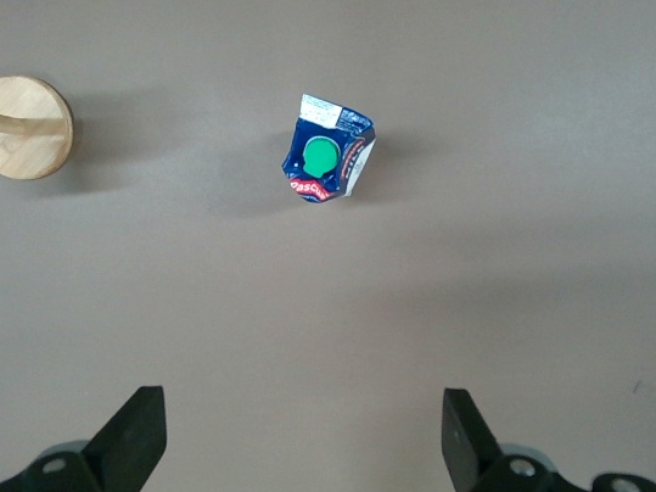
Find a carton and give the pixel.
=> 328,166
